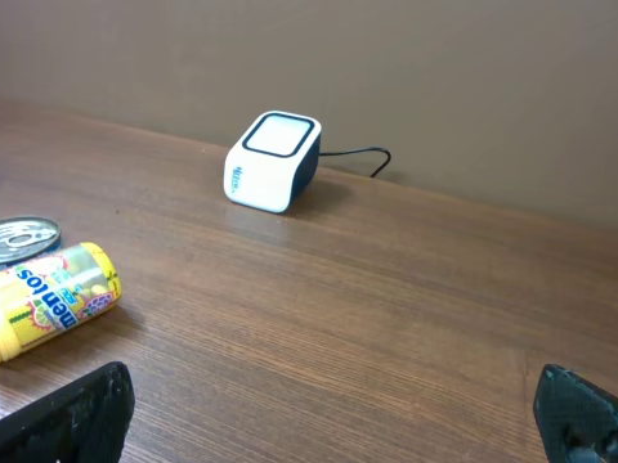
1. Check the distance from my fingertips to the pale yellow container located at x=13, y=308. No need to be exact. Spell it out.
Twenty-seven centimetres
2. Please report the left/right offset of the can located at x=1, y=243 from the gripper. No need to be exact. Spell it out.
Twenty-eight centimetres left
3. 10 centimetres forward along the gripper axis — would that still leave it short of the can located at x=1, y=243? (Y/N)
Y
